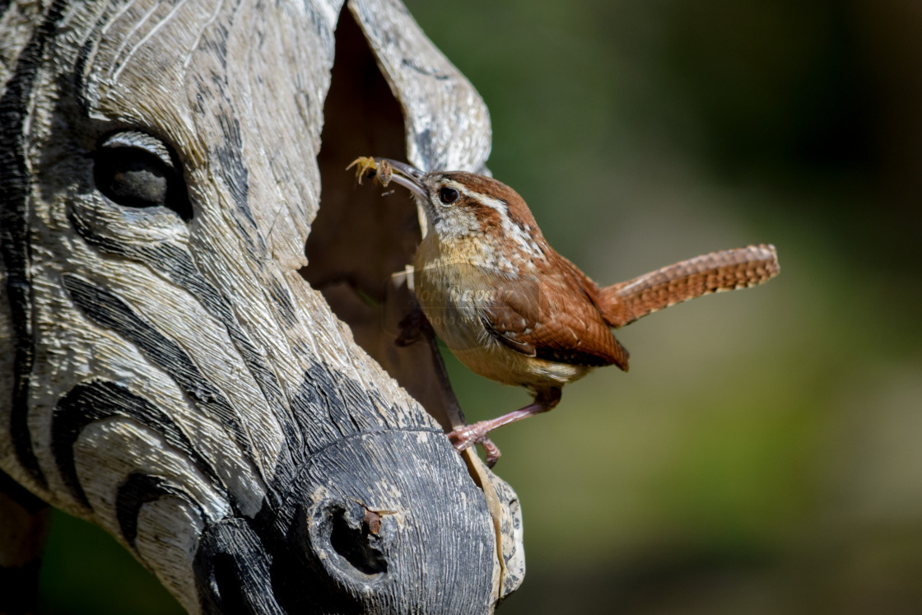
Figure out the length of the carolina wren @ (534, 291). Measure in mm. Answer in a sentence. The longest side of the carolina wren @ (534, 291) is approximately 135 millimeters.
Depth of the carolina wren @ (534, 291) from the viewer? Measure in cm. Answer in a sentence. The camera sees the carolina wren @ (534, 291) at a depth of 37.3 centimeters.
